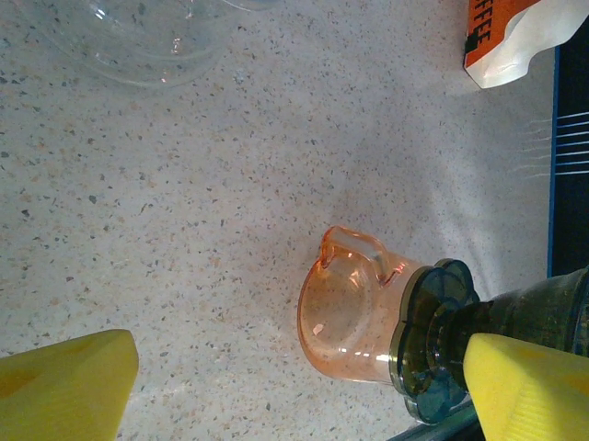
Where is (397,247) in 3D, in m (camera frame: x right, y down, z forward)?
(0.098, 0.026, 0.341)

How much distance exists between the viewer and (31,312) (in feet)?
0.529

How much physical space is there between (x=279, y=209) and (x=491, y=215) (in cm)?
36.0

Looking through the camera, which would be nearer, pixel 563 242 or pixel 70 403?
pixel 70 403

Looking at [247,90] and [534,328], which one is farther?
[247,90]

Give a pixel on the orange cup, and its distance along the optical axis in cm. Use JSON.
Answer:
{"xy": [355, 307], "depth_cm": 22.9}

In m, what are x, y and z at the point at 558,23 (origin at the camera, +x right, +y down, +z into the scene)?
(0.273, -0.204, 0.368)

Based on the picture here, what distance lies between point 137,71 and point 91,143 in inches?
1.85

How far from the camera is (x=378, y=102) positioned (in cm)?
32.2

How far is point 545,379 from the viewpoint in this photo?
65 millimetres

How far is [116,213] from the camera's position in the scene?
0.184 metres

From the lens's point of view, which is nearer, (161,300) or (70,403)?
(70,403)

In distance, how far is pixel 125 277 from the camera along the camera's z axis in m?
0.187

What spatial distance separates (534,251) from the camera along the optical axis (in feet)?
1.926

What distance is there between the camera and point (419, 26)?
36.4 cm

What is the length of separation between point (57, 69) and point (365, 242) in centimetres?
17.9

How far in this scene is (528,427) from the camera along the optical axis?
69 millimetres

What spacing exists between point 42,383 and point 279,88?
22.5 cm
